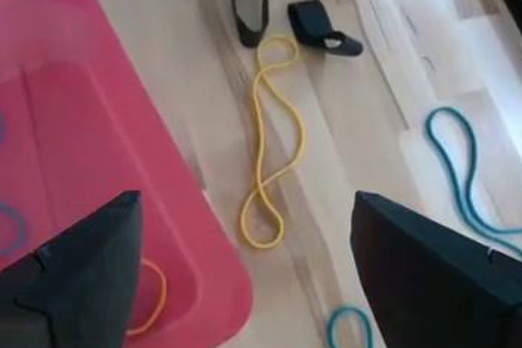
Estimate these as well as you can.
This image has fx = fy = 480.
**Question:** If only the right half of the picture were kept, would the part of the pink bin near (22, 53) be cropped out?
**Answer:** Yes

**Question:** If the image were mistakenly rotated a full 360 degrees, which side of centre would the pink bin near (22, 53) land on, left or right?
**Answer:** Left

